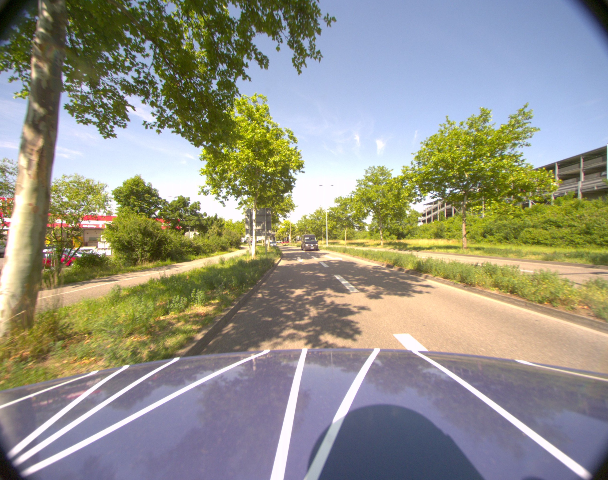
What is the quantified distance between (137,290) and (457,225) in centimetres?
5096

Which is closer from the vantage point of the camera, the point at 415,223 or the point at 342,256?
the point at 342,256

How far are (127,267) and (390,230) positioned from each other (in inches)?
2367

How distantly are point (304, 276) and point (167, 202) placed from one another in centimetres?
3029

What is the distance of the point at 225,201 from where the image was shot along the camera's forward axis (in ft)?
61.4

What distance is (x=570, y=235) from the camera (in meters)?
21.8

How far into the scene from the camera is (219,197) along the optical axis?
1828cm

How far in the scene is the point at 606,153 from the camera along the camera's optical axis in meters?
46.9

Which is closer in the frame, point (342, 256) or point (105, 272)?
point (105, 272)

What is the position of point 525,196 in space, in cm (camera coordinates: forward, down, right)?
(1595, -344, 1642)

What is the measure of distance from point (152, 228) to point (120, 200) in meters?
12.8

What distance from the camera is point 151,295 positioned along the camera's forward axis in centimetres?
605

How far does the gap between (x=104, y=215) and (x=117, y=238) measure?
561 centimetres

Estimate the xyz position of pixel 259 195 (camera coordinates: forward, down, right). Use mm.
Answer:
(17113, -3753, -3636)

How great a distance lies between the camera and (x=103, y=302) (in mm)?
5812

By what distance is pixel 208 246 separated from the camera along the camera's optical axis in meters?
26.6

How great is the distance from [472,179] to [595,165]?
209ft

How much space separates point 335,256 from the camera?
67.6ft

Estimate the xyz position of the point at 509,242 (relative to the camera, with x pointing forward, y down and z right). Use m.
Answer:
(27.87, -0.03, 26.73)

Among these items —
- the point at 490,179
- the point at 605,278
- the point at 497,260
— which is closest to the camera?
the point at 605,278

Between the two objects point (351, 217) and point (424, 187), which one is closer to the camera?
point (424, 187)

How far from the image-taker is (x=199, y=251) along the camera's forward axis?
2253 cm

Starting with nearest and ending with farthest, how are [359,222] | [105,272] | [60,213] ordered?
[60,213], [105,272], [359,222]
